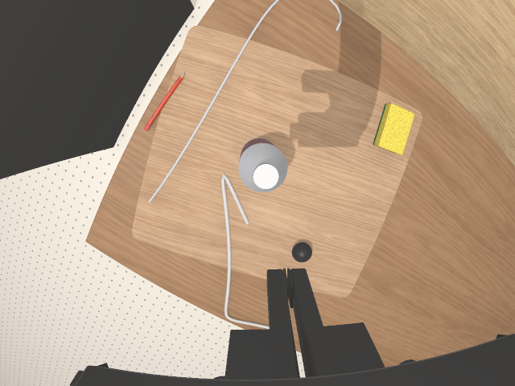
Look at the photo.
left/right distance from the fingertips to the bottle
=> Left 0.2in.
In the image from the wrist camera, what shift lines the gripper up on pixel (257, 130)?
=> Left 0.5in / up 1.8in.
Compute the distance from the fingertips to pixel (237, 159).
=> 17.5in.
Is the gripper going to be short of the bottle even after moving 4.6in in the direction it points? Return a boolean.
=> True
